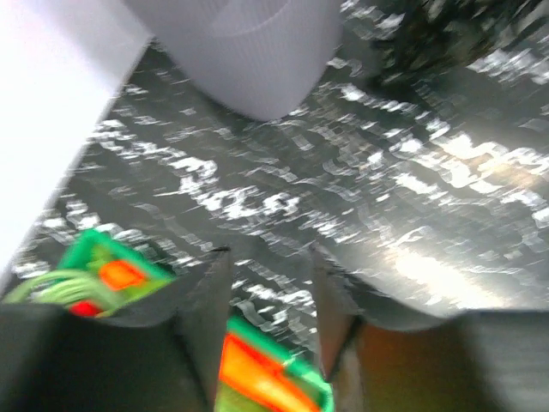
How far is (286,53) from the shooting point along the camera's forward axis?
354 mm

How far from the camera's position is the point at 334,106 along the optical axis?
1.562ft

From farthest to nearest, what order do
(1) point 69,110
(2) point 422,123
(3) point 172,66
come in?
(3) point 172,66, (1) point 69,110, (2) point 422,123

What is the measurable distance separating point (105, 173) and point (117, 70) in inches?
6.55

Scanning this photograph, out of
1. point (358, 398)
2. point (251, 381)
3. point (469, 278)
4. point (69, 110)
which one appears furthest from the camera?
point (69, 110)

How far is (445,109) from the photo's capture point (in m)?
0.450

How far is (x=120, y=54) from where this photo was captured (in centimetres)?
51.9

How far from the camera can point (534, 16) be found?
30.9cm

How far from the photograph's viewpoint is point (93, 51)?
477 millimetres

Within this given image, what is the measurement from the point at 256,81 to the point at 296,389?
0.341 m

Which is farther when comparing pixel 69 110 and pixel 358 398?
pixel 69 110

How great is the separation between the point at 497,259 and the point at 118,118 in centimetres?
57.6

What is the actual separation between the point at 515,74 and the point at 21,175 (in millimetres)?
692

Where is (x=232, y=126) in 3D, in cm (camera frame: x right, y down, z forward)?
(-6.5, -12.2, 49.5)

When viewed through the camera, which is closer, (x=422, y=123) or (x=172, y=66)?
(x=422, y=123)

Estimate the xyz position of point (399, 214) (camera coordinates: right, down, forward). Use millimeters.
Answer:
(160, 7, 433)

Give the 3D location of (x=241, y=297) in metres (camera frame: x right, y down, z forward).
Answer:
(-0.046, 0.117, 0.445)

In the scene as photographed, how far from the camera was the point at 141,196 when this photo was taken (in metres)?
0.498

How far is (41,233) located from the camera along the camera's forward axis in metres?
0.512

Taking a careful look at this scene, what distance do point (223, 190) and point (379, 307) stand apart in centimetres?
41.7

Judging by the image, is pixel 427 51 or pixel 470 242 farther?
pixel 470 242

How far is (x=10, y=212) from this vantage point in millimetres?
475

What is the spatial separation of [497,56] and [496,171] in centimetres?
16.4
